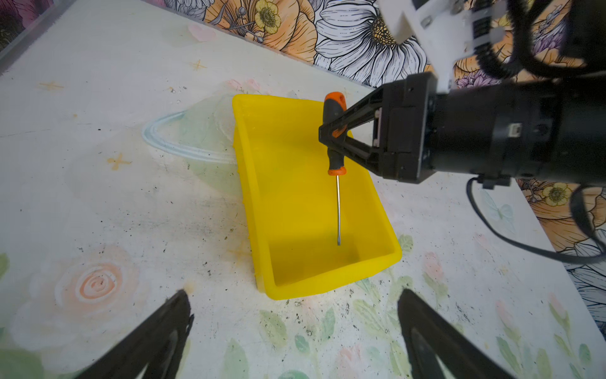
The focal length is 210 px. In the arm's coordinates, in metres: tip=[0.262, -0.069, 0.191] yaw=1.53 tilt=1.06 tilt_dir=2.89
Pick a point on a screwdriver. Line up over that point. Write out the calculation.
Screwdriver: pixel (335, 107)
Spot straight below the gripper: (238, 318)
Error right in the image ≈ 0.053 m
Error up in the image ≈ 0.166 m
Image right, in the arm's axes = (cos(yaw), sin(yaw)) = (cos(1.53), sin(1.53)) = (0.041, 0.999)
Image up, in the arm's axes = (-sin(yaw), cos(yaw)) = (-0.999, 0.041)
Move = error right × image right + error up × image up = 0.053 × (0.041, 0.999) + 0.166 × (-0.999, 0.041) = (-0.164, 0.060) m
Goal = tip + move = (0.262, -0.069) + (-0.164, 0.060) = (0.098, -0.009) m
Distance to move = √((-0.164)² + 0.060²) = 0.175 m
Lined up before moving (within 0.02 m)? 0.175 ≥ 0.02, so no
